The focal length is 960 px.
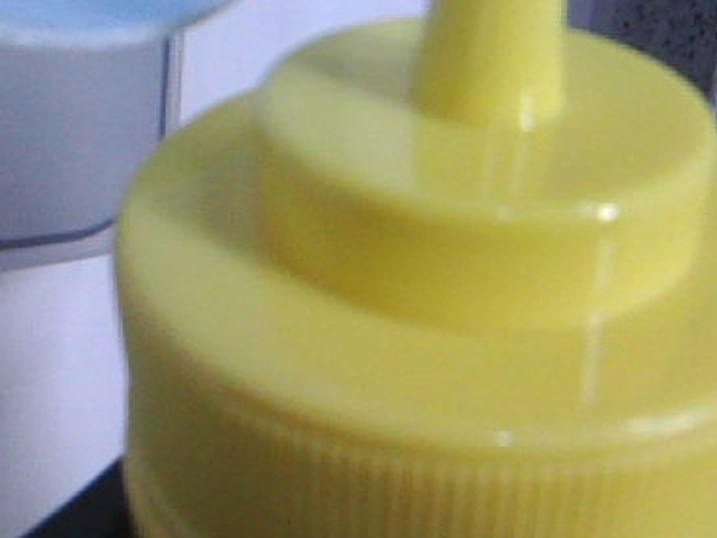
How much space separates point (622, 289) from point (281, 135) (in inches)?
1.12

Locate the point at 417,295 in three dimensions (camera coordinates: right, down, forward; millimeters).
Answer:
(4, 2, 68)

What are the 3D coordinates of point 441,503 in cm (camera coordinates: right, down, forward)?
(0.5, 1.5, 6.2)

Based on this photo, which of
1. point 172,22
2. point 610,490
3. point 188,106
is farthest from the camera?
point 188,106

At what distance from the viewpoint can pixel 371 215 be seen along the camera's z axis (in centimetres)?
6.8

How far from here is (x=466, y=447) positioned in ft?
0.199

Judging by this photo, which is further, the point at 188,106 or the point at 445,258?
the point at 188,106

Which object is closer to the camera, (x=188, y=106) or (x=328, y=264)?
(x=328, y=264)

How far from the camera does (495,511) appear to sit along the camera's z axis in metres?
0.062

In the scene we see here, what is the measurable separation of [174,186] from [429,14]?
0.084 ft

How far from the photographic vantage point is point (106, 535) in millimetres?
90

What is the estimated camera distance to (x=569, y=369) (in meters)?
0.066

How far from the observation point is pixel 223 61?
25.9cm

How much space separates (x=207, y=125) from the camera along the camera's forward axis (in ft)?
0.299

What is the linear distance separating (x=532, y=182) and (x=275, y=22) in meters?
0.214

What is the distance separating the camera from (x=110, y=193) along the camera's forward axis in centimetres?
19.7

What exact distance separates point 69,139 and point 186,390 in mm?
130

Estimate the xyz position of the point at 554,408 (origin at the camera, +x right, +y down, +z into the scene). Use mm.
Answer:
(13, 9, 63)

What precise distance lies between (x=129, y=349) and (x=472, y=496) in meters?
0.029

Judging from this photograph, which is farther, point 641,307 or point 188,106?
point 188,106

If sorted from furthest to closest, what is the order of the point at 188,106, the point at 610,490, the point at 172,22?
1. the point at 188,106
2. the point at 172,22
3. the point at 610,490

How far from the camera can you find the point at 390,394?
63mm

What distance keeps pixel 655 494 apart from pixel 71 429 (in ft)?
0.683
